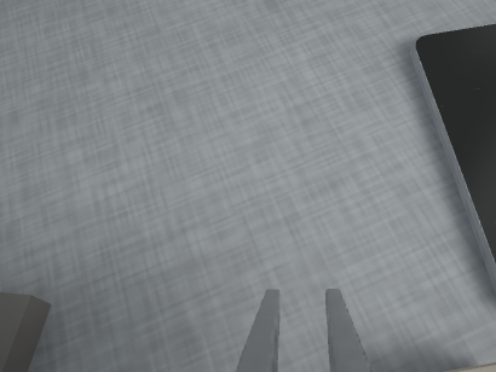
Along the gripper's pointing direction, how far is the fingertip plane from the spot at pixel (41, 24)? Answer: 0.202 metres or so.
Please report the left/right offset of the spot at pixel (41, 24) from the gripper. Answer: 0.172 metres to the left, more or less.
